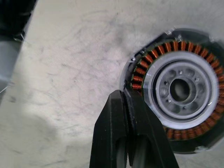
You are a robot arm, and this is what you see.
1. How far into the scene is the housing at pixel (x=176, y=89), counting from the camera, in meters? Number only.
0.113
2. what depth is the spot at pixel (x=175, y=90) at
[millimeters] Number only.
113
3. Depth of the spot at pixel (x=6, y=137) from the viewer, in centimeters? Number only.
13.2
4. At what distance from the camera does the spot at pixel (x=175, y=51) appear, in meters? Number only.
0.109
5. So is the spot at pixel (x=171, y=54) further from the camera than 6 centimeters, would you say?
Yes
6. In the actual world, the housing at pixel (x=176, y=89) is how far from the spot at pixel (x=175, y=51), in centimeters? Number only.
3.0
